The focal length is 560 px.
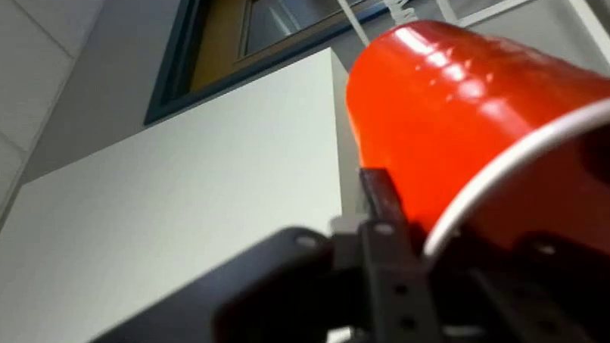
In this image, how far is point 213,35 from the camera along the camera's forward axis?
2.20 meters

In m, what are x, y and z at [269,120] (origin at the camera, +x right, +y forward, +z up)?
(-0.064, 0.992, 0.093)

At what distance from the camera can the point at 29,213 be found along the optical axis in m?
1.23

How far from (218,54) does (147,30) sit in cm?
38.5

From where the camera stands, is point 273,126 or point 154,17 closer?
point 273,126

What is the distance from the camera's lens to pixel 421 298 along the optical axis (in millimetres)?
97

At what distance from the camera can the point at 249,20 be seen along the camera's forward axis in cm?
214.5

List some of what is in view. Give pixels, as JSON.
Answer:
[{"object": "cup", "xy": [452, 106]}]

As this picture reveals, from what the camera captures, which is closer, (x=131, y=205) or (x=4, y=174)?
(x=131, y=205)

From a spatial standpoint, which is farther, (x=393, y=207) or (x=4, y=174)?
(x=4, y=174)

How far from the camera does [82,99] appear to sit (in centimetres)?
214.4

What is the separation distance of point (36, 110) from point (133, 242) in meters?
1.45

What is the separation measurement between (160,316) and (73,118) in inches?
85.59

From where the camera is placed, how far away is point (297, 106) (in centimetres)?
97.6

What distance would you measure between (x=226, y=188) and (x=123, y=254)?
0.728ft

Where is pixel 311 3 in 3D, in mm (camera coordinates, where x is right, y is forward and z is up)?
(21, 1998, 610)

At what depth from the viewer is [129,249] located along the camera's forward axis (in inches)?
38.10

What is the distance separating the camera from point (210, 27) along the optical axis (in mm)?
2255
